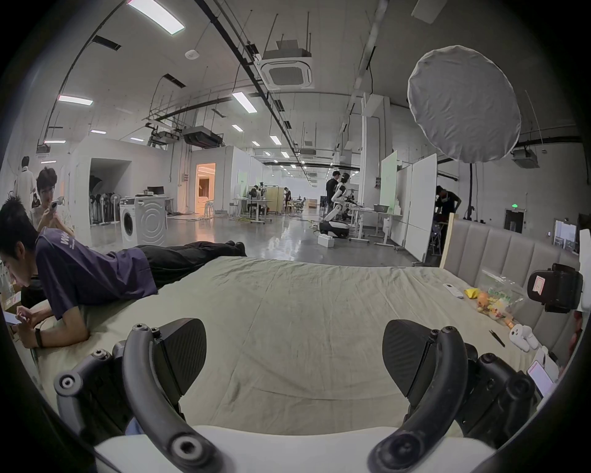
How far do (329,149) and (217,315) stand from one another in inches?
319.03

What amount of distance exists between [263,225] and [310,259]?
288.8cm

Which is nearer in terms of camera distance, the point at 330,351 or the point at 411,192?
the point at 330,351

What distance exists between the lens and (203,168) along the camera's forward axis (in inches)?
260.13

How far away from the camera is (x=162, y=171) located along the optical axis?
5.645m

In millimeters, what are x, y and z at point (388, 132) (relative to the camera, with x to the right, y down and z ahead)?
(3330, -3756, 4974)

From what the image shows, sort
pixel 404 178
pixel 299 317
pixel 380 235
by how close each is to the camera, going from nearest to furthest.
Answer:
1. pixel 299 317
2. pixel 404 178
3. pixel 380 235

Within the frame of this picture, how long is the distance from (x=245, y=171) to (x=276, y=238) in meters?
4.944

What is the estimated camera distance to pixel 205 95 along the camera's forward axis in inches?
150.44

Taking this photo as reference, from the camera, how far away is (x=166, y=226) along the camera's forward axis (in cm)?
225.4

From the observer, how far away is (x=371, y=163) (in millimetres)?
5196

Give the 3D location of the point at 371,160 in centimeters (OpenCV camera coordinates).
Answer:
(252.8, -256.5, 519.3)

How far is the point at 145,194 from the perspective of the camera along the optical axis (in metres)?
1.870

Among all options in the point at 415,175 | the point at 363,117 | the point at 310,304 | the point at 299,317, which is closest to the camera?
the point at 299,317

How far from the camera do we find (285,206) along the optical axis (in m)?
7.313

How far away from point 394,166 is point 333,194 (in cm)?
166.5

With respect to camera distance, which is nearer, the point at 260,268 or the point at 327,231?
the point at 260,268

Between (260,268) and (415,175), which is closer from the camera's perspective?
(260,268)

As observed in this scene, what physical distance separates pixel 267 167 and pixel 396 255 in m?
6.469

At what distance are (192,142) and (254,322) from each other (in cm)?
763.1

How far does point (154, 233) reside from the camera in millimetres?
2006

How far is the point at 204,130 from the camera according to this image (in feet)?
17.072

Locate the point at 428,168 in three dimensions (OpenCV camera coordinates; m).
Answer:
(2.147, -1.111, 2.164)
